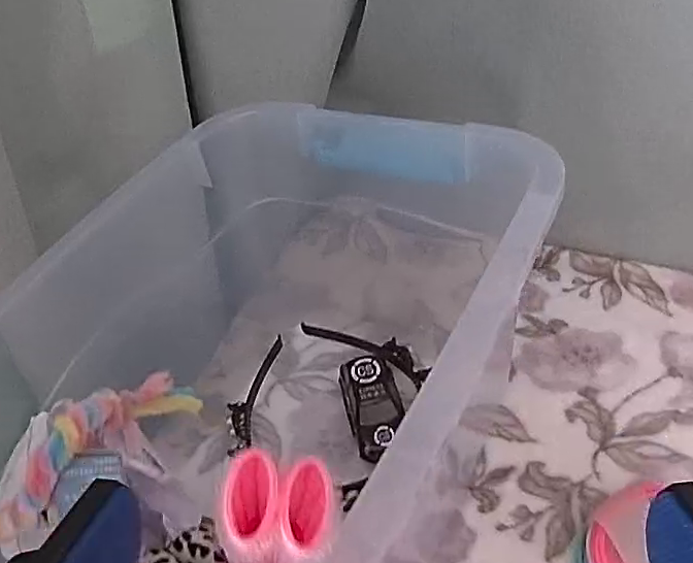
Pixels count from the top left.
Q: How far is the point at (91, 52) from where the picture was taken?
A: 31 centimetres.
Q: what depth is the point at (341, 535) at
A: 16 centimetres.
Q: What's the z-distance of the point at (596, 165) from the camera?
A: 38 centimetres.
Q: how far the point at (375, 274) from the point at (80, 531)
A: 40 centimetres.
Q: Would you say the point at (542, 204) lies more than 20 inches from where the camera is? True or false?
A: False.
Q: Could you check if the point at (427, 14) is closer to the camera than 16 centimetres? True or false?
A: False.
